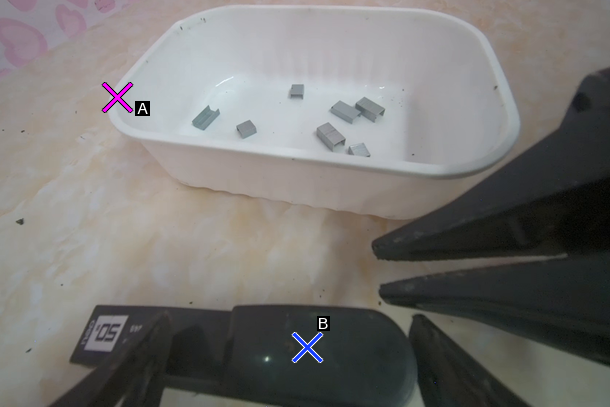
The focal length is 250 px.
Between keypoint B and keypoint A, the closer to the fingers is keypoint B.
